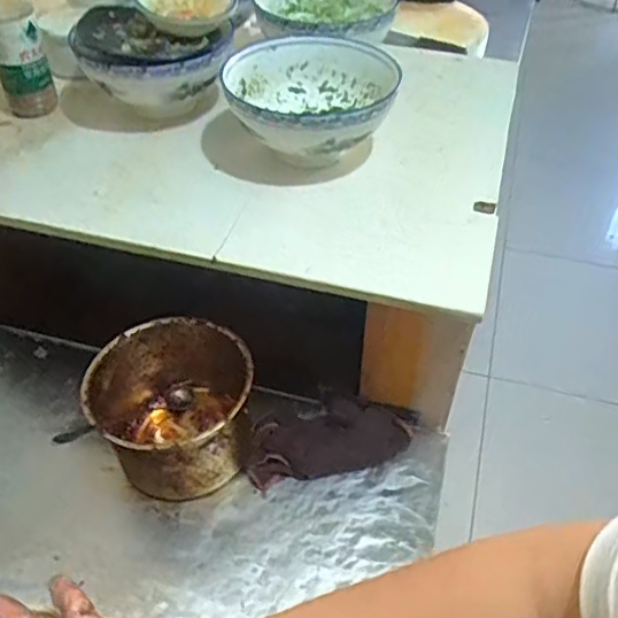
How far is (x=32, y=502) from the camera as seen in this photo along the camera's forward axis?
700 mm

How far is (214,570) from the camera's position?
65.3cm

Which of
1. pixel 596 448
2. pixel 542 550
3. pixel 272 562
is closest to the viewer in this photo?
pixel 542 550

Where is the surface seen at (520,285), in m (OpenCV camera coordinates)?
(0.641, -0.071, 1.979)

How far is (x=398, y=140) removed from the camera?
0.80 m

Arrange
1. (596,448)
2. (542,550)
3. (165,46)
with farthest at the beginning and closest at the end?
1. (596,448)
2. (165,46)
3. (542,550)

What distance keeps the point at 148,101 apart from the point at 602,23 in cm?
229.4

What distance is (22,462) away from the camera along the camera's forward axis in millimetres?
732

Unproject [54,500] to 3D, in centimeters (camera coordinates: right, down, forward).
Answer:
(-27.3, 20.5, 70.2)

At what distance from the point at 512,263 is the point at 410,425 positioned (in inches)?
51.64

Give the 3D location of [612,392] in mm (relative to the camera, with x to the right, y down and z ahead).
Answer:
(898, 246, 1934)

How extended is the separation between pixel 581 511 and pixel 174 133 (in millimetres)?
1734

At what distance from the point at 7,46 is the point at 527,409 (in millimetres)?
1533

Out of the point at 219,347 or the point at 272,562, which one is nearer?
the point at 272,562

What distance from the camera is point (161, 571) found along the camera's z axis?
25.79 inches

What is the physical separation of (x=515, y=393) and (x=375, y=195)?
48.48 inches

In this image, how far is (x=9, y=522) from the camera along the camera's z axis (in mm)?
686

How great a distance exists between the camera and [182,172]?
74.4cm

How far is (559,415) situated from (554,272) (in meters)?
0.44

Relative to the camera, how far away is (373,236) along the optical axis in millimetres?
685

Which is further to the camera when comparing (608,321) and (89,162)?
(608,321)

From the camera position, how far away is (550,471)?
1.91 metres
